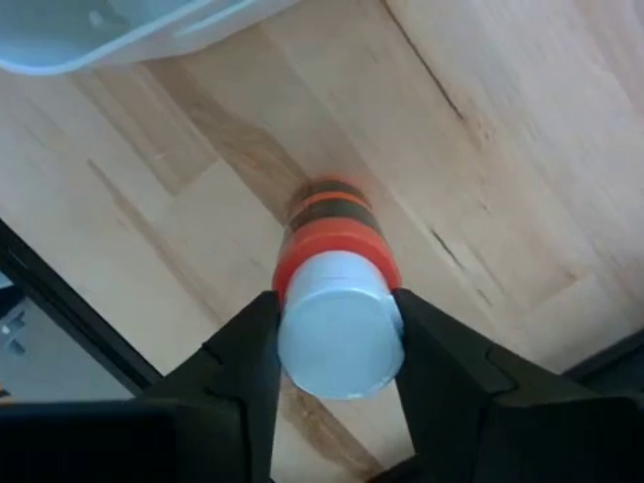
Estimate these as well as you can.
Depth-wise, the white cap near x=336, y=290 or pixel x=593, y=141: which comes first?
white cap near x=336, y=290
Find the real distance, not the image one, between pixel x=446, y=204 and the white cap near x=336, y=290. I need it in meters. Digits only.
0.108
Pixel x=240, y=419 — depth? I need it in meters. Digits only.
0.060
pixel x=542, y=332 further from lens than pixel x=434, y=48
yes
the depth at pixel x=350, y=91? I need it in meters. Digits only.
0.165
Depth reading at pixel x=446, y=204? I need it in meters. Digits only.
0.179
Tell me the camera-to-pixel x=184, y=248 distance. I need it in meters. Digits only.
0.189
